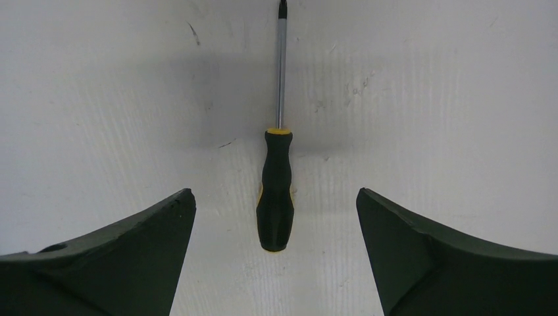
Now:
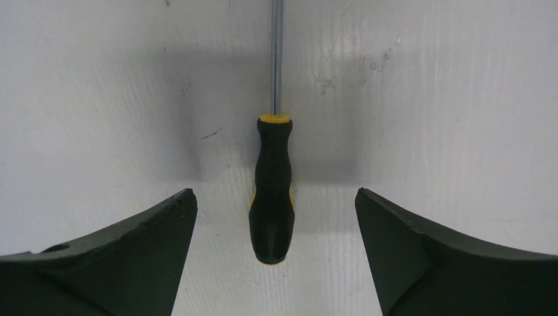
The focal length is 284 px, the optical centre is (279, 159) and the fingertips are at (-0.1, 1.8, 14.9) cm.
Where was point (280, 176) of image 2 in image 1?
[283, 177]
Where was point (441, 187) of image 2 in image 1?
[414, 188]
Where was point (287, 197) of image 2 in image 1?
[288, 196]
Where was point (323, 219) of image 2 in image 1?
[317, 217]
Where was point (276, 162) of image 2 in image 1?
[280, 166]
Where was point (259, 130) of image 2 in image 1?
[266, 140]
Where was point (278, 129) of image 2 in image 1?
[281, 139]
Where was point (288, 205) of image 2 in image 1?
[289, 201]
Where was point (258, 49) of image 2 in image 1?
[266, 78]
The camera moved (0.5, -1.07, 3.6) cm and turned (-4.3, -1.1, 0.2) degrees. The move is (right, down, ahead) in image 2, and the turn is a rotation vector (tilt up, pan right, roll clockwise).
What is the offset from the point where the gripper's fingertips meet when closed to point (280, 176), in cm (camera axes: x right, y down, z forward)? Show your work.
Match in image 1: (283, 177)
Lens distortion: small
With the camera's turn undone = (283, 177) rotated by (4.3, 1.1, -0.2) degrees = (288, 156)
Disparity in y = 156 - 176 = -20 px
Pixels from centre = 156 - 159 = -3 px
Depth = (focal length * move down - pixels from centre * move ahead) / disparity = (284 * (-1.07) - (-3) * 3.6) / (-20) = (-303.88 - (-10.8)) / (-20) = -293.08 / (-20) = 14.7 cm
Right of the camera = (x - centre x) * depth / focal length = (280 - 279) * 14.7 / 284 = 0.1 cm
Down from the camera = (y - centre y) * depth / focal length = (176 - 159) * 14.7 / 284 = 0.9 cm
From the fingertips = (right, down, depth) - fingertips = (0.1, 0.9, 14.7) - (-0.1, 1.8, 14.9) = (0.2, -0.9, -0.2) cm
Between the fingers? maybe
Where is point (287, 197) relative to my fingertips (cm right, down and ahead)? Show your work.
Match in image 1: (288, 196)
Lens distortion: small
With the camera's turn undone = (288, 196) rotated by (4.3, 1.1, -0.2) degrees = (293, 174)
Disparity in y = 174 - 197 = -23 px
Pixels from centre = 174 - 159 = 15 px
Depth = (focal length * move down - pixels from centre * move ahead) / disparity = (284 * (-1.07) - 15 * 3.6) / (-23) = (-303.88 - 54) / (-23) = -357.88 / (-23) = 15.6 cm
Right of the camera = (x - centre x) * depth / focal length = (287 - 279) * 15.6 / 284 = 0.4 cm
Down from the camera = (y - centre y) * depth / focal length = (197 - 159) * 15.6 / 284 = 2.1 cm
From the fingertips = (right, down, depth) - fingertips = (0.4, 2.1, 15.6) - (-0.1, 1.8, 14.9) = (0.5, 0.3, 0.7) cm
Between the fingers? yes
